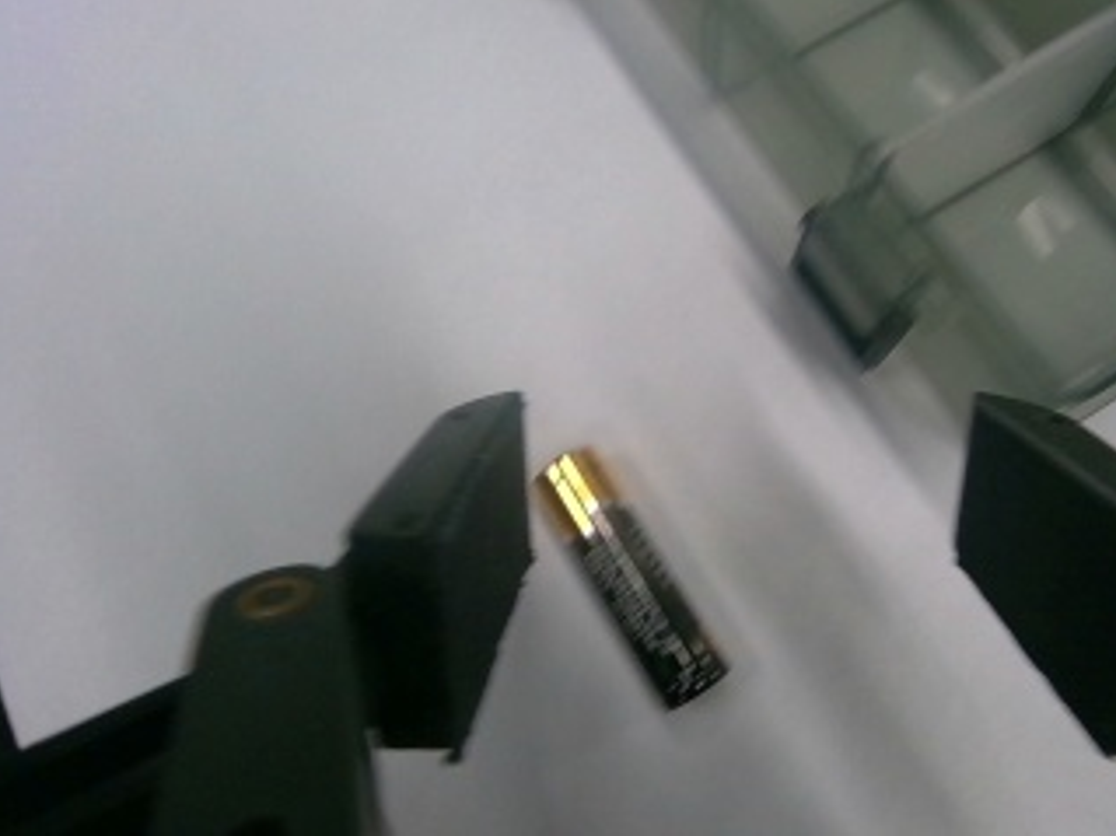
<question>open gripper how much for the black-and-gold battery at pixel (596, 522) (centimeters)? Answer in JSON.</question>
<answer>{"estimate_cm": 1.3}</answer>
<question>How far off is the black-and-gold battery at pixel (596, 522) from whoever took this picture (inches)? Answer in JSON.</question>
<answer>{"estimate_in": 5.9}</answer>
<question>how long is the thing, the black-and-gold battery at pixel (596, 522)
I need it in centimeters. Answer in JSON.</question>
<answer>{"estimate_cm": 5.2}</answer>
